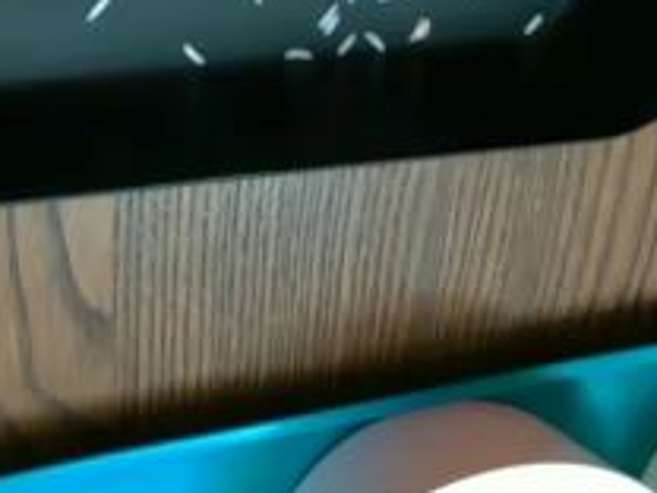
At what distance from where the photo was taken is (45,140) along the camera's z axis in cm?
21.4

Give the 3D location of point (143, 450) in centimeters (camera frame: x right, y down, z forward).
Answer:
(-4.9, 5.3, 26.7)

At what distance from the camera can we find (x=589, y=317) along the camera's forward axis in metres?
0.31

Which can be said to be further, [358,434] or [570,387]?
[570,387]

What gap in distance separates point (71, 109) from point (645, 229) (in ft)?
0.55

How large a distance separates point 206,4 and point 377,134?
0.156 ft

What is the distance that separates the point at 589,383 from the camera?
317mm

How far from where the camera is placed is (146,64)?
22.8 cm

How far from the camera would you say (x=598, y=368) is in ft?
1.02

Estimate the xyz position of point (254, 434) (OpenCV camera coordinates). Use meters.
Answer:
(-0.021, 0.050, 0.276)

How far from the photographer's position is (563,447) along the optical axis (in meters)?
0.28

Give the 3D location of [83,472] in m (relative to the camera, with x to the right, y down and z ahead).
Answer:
(-0.066, 0.060, 0.269)

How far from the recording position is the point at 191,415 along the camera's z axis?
284 millimetres

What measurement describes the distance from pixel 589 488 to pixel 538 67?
0.347 feet

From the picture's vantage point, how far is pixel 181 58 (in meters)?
0.23

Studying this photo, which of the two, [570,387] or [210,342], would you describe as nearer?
[210,342]

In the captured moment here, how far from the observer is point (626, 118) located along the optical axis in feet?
0.77

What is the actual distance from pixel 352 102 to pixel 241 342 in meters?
0.08

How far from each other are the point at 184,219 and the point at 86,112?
43 mm

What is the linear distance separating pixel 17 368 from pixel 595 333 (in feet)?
0.55
